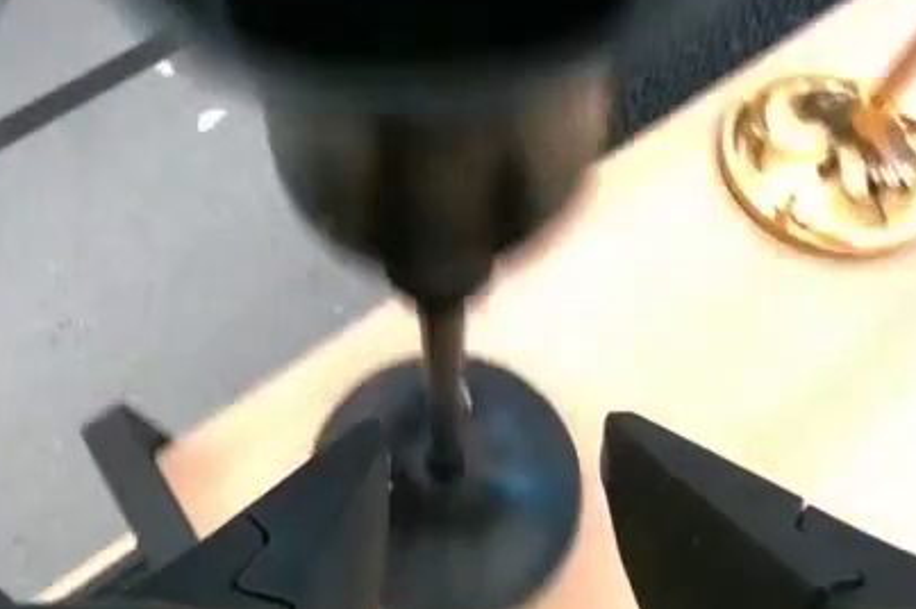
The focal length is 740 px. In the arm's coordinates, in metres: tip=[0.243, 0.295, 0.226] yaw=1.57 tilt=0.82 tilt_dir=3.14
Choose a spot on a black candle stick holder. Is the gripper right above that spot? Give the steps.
Black candle stick holder: pixel (451, 476)
Where the gripper would land: (469, 525)
Offset right in the picture ≈ -0.005 m
Offset up in the picture ≈ 0.010 m
Picture right, in the arm's axes = (cos(yaw), sin(yaw)) = (cos(1.57), sin(1.57)) = (0.001, 1.000)
Picture up, in the arm's axes = (-sin(yaw), cos(yaw)) = (-1.000, 0.001)
Move = offset right * picture right + offset up * picture up = -0.005 * (0.001, 1.000) + 0.010 * (-1.000, 0.001) = (-0.010, -0.005) m
Goal = tip + move = (0.243, 0.295) + (-0.010, -0.005) = (0.233, 0.290) m
Length of the move = sqrt((-0.010)^2 + (-0.005)^2) = 0.011 m
Lined up (within 0.02 m)? 0.011 < 0.02, so yes
